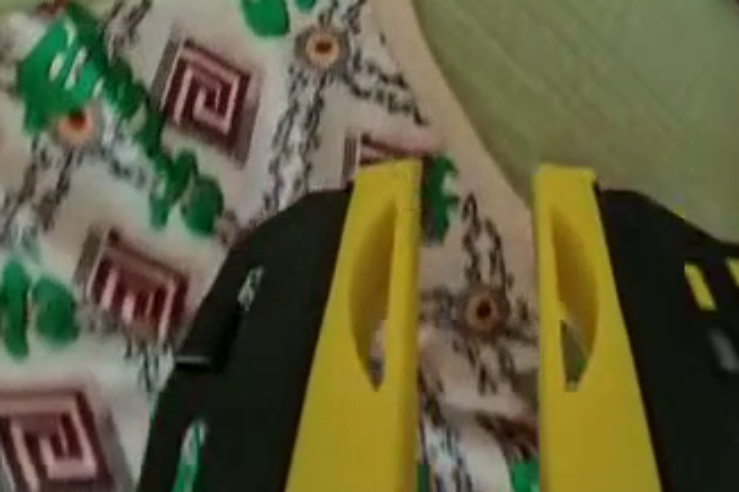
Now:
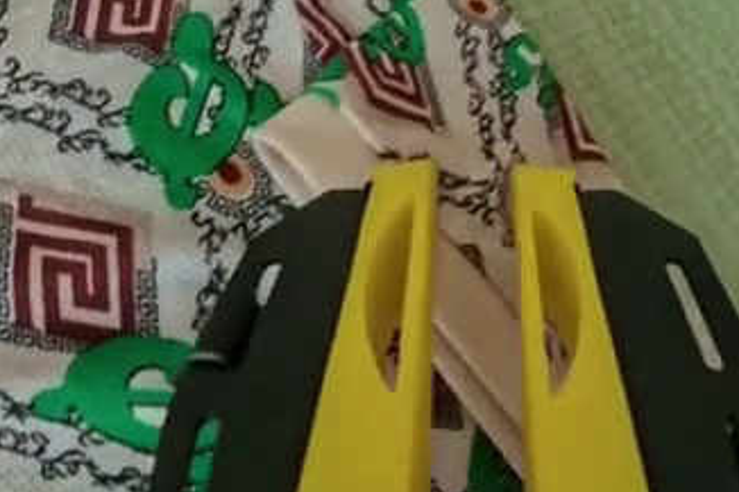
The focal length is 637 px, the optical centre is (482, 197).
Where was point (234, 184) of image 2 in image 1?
out of view
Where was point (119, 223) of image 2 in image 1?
out of view
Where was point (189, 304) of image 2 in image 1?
out of view
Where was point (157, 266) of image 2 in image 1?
out of view
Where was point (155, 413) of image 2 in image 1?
out of view
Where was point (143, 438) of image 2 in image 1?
out of view
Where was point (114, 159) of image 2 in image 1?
out of view
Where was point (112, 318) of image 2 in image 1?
out of view
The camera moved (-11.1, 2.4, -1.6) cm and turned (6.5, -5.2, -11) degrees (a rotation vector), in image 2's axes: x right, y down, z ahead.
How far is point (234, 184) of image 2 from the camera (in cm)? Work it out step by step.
Match in image 1: out of view, so can't triangulate
Estimated depth: about 18.5 cm
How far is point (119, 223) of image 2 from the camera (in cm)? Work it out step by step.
Match in image 1: out of view, so can't triangulate
Estimated depth: about 16.2 cm
